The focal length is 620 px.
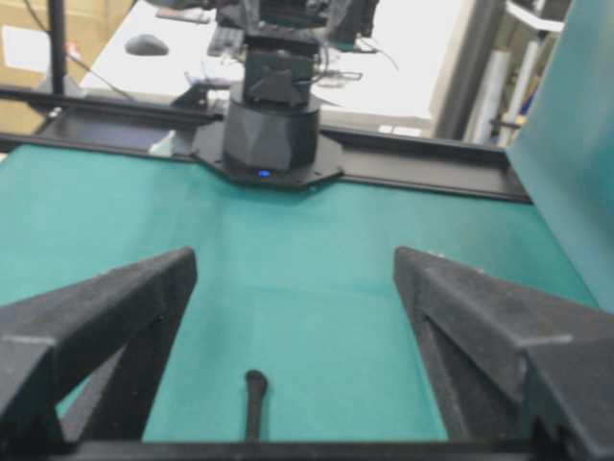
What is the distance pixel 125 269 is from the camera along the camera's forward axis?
0.414ft

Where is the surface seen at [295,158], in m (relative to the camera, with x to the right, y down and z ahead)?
(-0.013, -0.101, 0.790)

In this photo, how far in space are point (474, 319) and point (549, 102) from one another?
2.859 feet

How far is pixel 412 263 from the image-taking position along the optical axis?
0.14 meters

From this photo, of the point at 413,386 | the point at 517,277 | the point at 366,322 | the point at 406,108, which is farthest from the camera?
the point at 406,108

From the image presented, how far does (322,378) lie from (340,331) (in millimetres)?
65

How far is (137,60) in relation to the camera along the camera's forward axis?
1.25 metres

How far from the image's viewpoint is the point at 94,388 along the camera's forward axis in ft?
0.30

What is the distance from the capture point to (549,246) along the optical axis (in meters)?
0.78

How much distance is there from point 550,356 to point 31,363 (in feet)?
0.22

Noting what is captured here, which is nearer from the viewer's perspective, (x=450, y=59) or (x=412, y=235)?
(x=412, y=235)

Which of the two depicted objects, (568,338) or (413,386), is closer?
(568,338)

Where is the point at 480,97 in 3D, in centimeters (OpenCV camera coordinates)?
(87.0, -70.1, 310.3)

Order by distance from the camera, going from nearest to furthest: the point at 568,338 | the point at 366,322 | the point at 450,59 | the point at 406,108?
the point at 568,338
the point at 366,322
the point at 406,108
the point at 450,59

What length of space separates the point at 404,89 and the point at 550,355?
1.33m

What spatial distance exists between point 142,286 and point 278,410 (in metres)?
0.38

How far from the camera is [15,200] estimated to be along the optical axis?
66.3cm

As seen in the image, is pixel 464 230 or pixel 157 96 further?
pixel 157 96

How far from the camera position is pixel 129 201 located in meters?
0.70

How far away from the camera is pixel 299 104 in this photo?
781 mm

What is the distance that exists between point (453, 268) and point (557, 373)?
50 mm

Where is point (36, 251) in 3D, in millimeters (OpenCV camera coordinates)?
(-254, 12, 592)

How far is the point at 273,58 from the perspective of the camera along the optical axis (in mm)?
742
